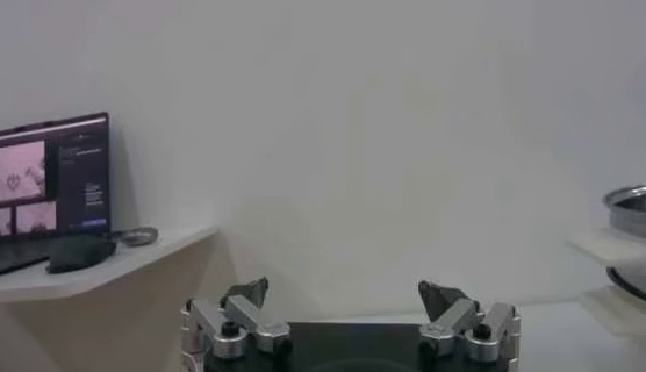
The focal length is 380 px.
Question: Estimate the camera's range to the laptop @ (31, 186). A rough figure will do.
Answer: ~798 mm.

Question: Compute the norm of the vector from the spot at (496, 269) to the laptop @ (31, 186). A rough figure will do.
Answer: ~933 mm.

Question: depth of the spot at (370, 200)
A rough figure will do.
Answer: ~703 mm.

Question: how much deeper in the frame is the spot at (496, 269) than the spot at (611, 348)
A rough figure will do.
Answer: ~173 mm.

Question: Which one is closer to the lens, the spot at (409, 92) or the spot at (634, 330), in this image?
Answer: The spot at (634, 330).

